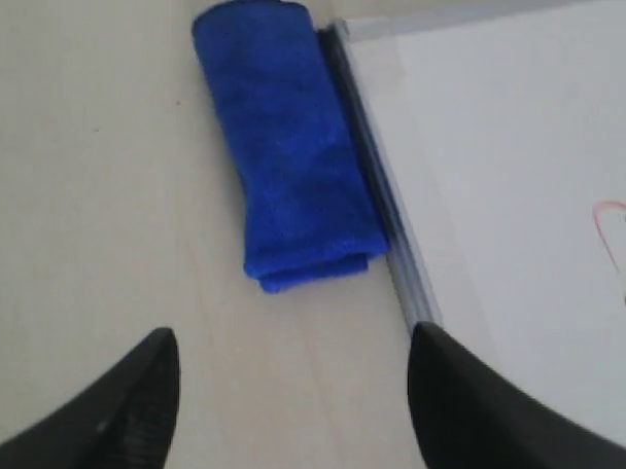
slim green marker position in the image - Not visible.
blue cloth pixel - 291,154
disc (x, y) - Can't see any disc.
